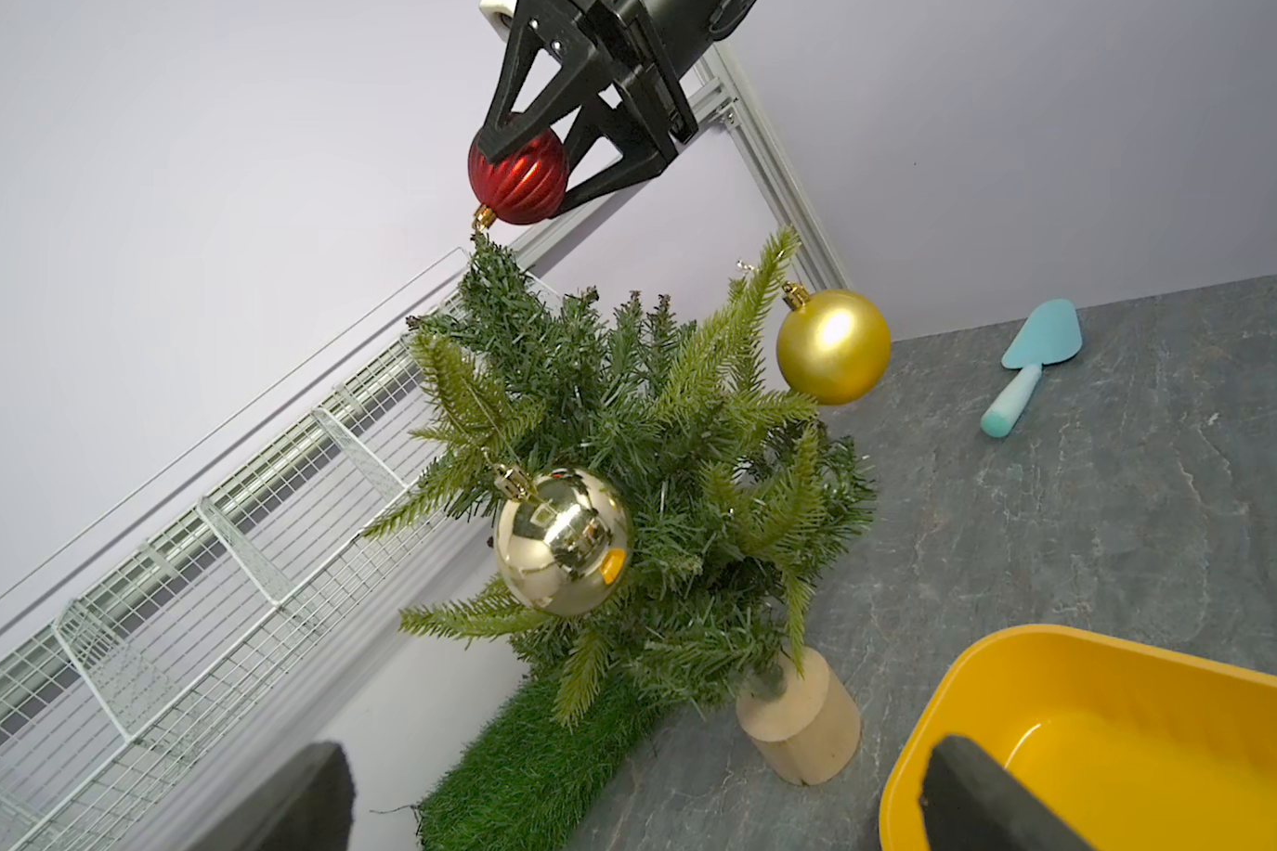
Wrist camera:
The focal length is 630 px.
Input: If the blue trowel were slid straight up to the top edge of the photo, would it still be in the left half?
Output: no
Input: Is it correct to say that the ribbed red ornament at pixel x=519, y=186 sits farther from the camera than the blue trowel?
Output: no
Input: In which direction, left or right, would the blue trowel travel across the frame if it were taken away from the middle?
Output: right
